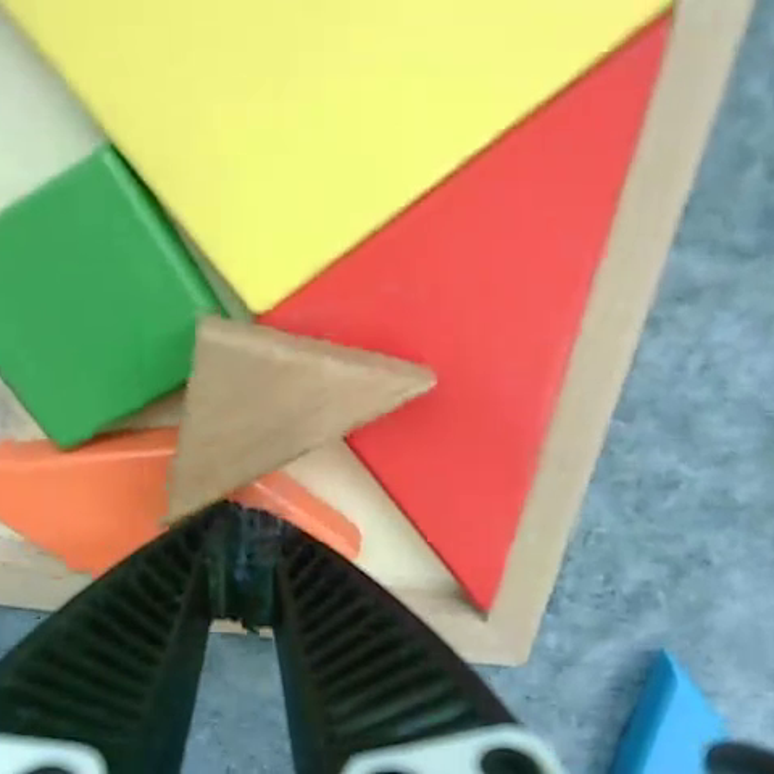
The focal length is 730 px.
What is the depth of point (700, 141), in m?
0.10
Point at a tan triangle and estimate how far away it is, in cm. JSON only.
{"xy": [273, 403], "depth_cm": 10.0}
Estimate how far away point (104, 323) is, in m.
0.11
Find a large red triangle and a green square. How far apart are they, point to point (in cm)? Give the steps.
Large red triangle: pixel (516, 353), depth ~ 11.2 cm
Green square: pixel (65, 299), depth ~ 10.8 cm
Gap across the image ~ 6.9 cm
Depth gap = 11.2 - 10.8 = 0.4 cm
Total distance = sqrt(gap across the image**2 + depth gap**2) = sqrt(6.9**2 + 0.4**2) = 6.9 cm
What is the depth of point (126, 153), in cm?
10.0
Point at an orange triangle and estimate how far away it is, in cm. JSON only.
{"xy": [65, 492], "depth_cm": 12.3}
